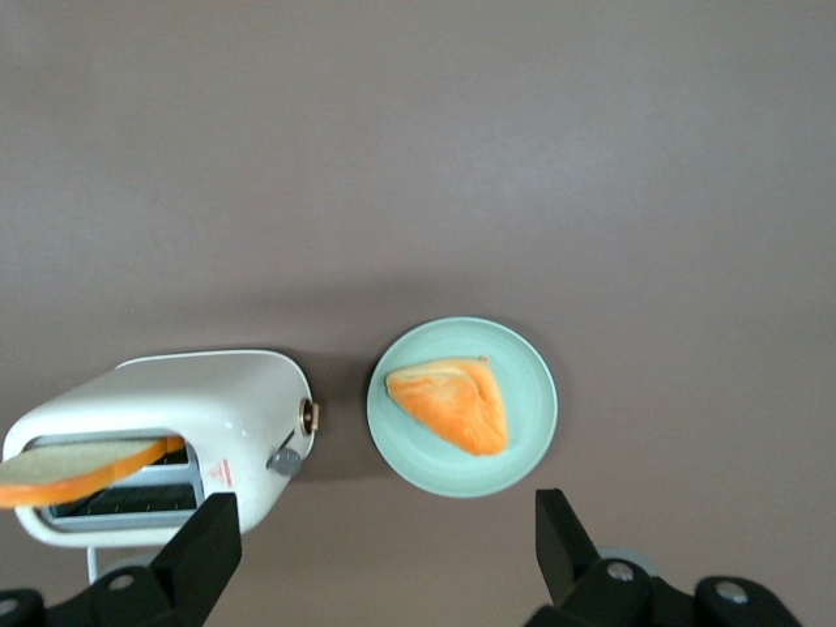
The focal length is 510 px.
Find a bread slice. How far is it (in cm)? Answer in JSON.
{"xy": [451, 395], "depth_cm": 50.3}
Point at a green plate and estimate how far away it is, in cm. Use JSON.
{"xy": [434, 464], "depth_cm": 55.8}
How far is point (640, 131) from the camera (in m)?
0.49
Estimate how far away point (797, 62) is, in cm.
47.8
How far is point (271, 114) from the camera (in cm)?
50.8
